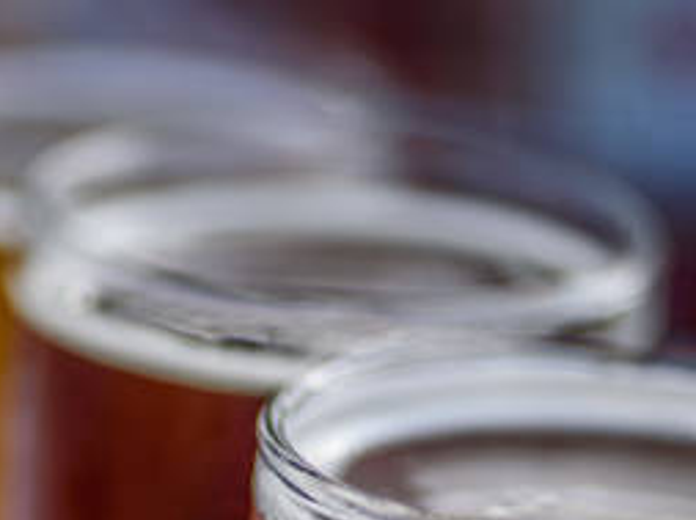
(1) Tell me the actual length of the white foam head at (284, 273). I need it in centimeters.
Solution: 5.7 centimeters.
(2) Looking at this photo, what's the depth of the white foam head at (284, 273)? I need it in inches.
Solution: 17.0 inches.
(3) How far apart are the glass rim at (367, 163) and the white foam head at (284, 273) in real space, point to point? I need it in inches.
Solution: 1.0 inches.
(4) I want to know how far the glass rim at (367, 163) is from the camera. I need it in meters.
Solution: 0.450 meters.
